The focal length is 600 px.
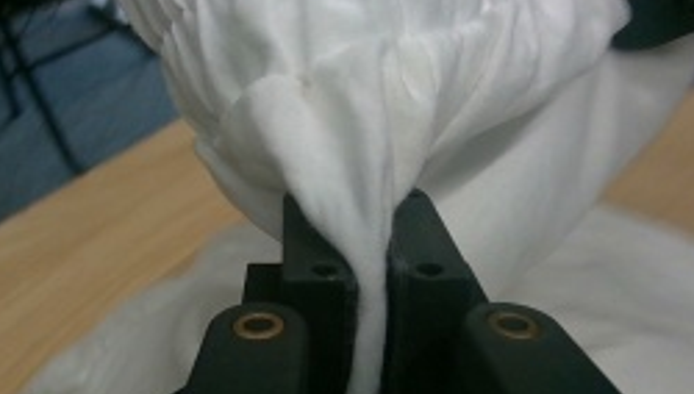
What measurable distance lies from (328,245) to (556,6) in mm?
79

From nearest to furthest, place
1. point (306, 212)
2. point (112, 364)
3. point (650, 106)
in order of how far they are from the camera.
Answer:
point (306, 212) → point (650, 106) → point (112, 364)

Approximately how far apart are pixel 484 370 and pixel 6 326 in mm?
346

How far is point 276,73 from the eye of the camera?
97 mm

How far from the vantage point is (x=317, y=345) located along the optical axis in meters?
0.080

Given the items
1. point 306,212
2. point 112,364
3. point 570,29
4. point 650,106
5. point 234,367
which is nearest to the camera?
point 234,367

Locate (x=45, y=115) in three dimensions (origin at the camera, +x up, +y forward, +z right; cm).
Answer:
(17.9, 126.5, -65.8)

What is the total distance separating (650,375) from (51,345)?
313 millimetres

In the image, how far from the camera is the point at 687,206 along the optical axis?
396 millimetres

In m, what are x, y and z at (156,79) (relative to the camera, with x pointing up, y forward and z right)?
(0.333, 1.667, -0.538)

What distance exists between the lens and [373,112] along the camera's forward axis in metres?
0.094

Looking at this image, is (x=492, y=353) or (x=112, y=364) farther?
(x=112, y=364)

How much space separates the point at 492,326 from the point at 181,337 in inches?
10.66

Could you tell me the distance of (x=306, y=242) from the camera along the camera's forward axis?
0.088 metres

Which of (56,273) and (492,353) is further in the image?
(56,273)

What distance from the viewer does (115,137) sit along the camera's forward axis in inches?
58.59

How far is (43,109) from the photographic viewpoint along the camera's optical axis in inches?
49.50

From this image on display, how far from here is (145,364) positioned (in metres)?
0.303

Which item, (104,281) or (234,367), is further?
(104,281)

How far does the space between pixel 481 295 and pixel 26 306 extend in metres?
0.339

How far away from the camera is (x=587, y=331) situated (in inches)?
12.64

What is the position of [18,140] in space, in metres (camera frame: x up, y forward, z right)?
(0.148, 1.491, -0.852)

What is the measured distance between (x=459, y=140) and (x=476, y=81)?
0.44 inches
